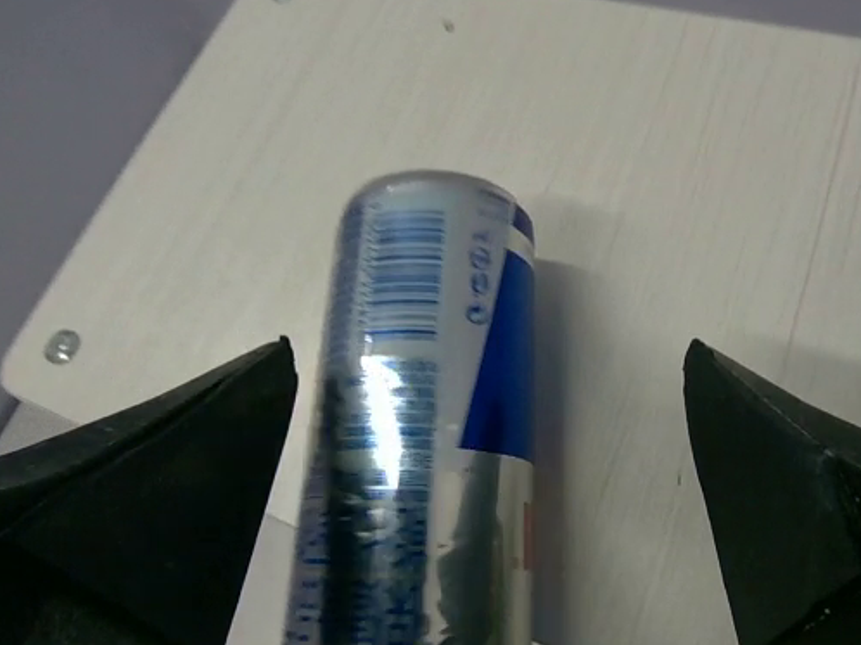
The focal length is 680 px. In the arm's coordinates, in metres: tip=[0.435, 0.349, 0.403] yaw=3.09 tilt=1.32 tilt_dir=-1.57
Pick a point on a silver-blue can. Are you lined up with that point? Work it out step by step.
Silver-blue can: pixel (436, 436)
Spot straight below the gripper: (486, 359)
Error right in the image ~ -0.004 m
Error up in the image ~ -0.020 m
Image right, in the arm's axes = (cos(yaw), sin(yaw)) = (cos(3.09), sin(3.09)) = (-0.999, 0.052)
Image up, in the arm's axes = (-sin(yaw), cos(yaw)) = (-0.052, -0.999)
Move = error right * image right + error up * image up = -0.004 * (-0.999, 0.052) + (-0.020) * (-0.052, -0.999) = (0.005, 0.020) m
Target = tip + move = (0.435, 0.349) + (0.005, 0.020) = (0.440, 0.369) m
Length of the move = sqrt(0.005**2 + 0.020**2) = 0.021 m
Lined up (within 0.02 m)? 0.021 >= 0.02, so no
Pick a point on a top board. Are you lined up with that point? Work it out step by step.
Top board: pixel (721, 158)
Spot straight below the gripper: (486, 359)
Error right in the image ~ 0.062 m
Error up in the image ~ 0.073 m
Image right, in the arm's axes = (cos(yaw), sin(yaw)) = (cos(3.09), sin(3.09)) = (-0.999, 0.052)
Image up, in the arm's axes = (-sin(yaw), cos(yaw)) = (-0.052, -0.999)
Move = error right * image right + error up * image up = 0.062 * (-0.999, 0.052) + 0.073 * (-0.052, -0.999) = (-0.066, -0.070) m
Target = tip + move = (0.435, 0.349) + (-0.066, -0.070) = (0.369, 0.279) m
Length of the move = sqrt((-0.066)**2 + (-0.070)**2) = 0.096 m
Lined up (within 0.02 m)? 0.096 >= 0.02, so no
